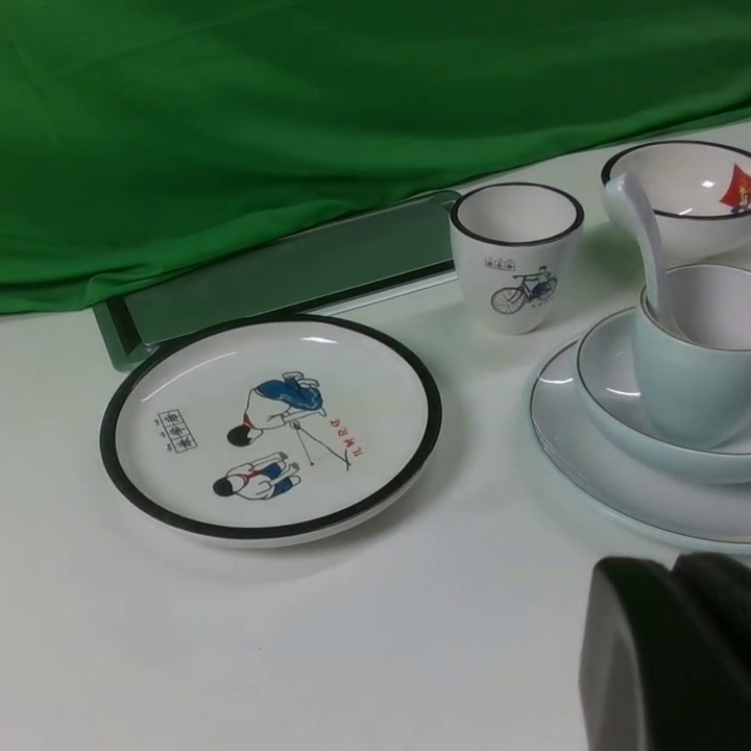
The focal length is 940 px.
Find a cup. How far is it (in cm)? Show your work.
Pixel: (514, 217)
Edges: (517, 183), (517, 334)
Size in pixels = 334 − 183 = 151 px
True size ≈ 9.4 cm
Distance from the camera = focal length × true size / size in pixels = 940 × 9.4 / 151 = 58.5 cm
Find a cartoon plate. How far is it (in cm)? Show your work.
Pixel: (273, 420)
Edges: (101, 453), (440, 411)
Size in pixels = √((440 − 101)² + (453 − 411)²) = 342 px
True size ≈ 18.5 cm
Distance from the camera = focal length × true size / size in pixels = 940 × 18.5 / 342 = 50.8 cm
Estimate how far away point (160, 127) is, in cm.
65.1
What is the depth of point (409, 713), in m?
0.397
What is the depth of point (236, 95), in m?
0.660
